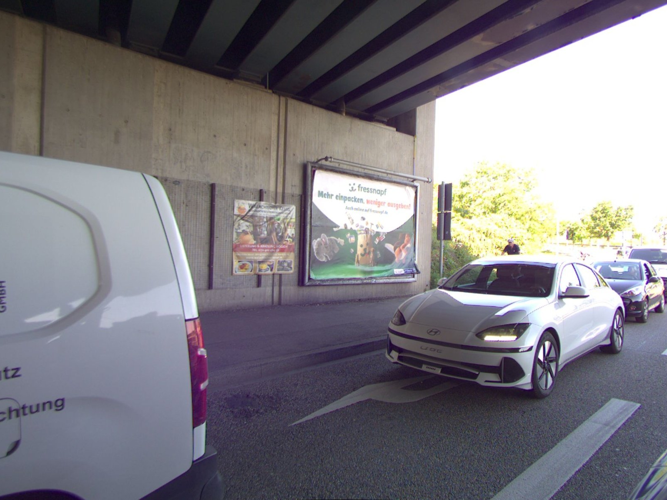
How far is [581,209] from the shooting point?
6158 cm

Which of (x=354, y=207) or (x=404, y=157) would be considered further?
(x=404, y=157)

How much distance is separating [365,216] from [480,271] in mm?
4970

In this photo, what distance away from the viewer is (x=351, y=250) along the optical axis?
10.2m

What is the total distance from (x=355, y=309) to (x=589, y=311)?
4593 millimetres

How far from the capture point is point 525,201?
58047 mm

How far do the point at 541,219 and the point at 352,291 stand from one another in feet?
181

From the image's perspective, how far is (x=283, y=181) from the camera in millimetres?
9188

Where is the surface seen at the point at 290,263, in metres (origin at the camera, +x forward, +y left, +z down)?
(9.28, 0.97, 0.29)

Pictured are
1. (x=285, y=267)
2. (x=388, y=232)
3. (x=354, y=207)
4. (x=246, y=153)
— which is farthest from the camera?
(x=388, y=232)

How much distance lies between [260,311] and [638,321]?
27.3 feet

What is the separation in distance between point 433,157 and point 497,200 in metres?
49.8

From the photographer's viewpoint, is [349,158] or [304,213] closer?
[304,213]

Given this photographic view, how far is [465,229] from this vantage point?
1890 inches

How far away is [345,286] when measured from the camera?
10.3 meters

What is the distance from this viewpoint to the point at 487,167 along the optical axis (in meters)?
61.8

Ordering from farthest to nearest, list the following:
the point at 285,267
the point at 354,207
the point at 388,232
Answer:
the point at 388,232
the point at 354,207
the point at 285,267

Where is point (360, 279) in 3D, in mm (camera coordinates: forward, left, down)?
(10399, -676, 713)

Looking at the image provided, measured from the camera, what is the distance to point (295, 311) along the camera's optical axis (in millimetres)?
8477

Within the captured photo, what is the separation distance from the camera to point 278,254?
9066 millimetres

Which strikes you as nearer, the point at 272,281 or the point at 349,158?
the point at 272,281

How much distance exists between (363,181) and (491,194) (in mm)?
50937

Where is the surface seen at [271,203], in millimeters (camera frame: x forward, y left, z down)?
(8949, 1337, -962)
